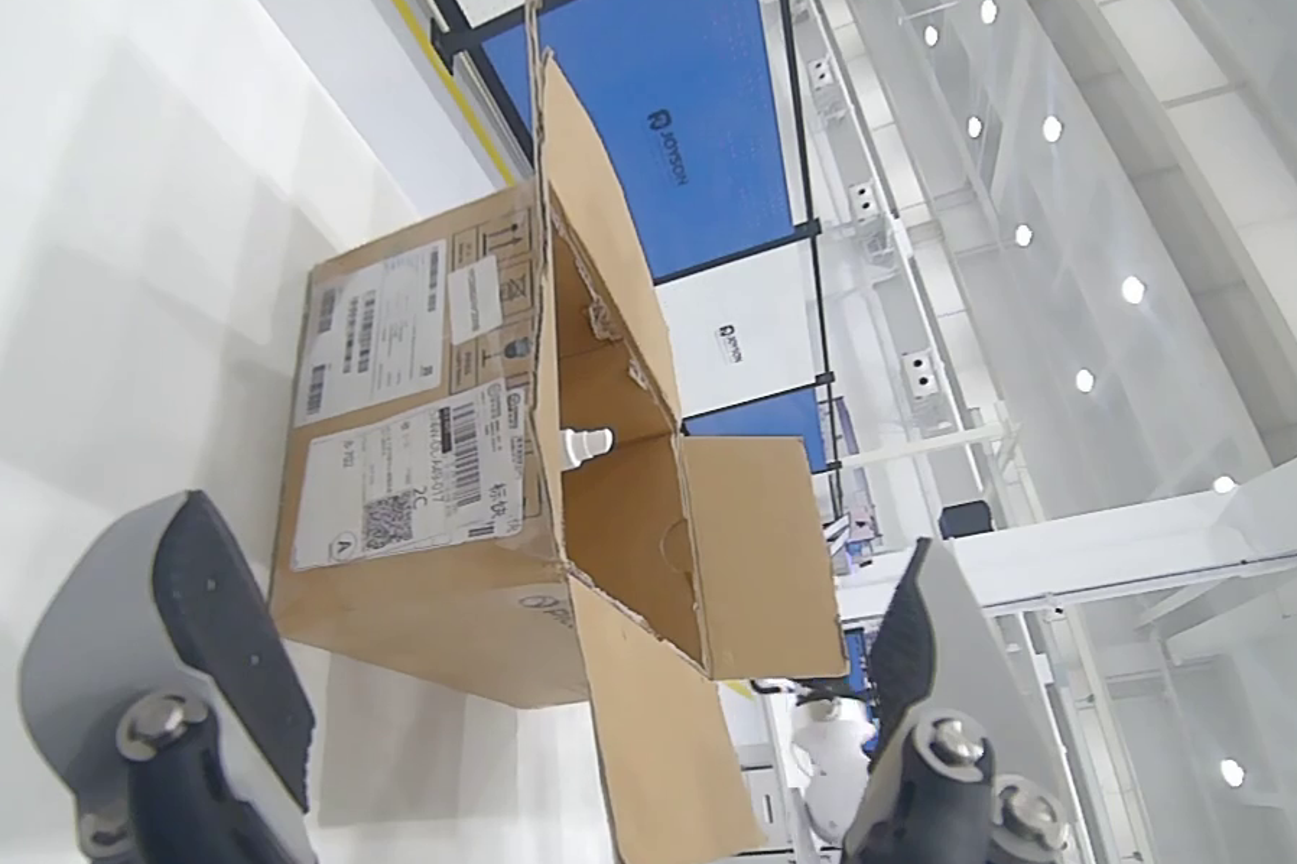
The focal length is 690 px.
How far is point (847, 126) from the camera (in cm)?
590.6
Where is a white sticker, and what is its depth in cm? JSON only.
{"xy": [435, 476], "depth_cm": 33.0}
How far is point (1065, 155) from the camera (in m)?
5.570
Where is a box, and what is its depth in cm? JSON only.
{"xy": [442, 549], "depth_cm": 31.3}
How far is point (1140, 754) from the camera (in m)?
5.300
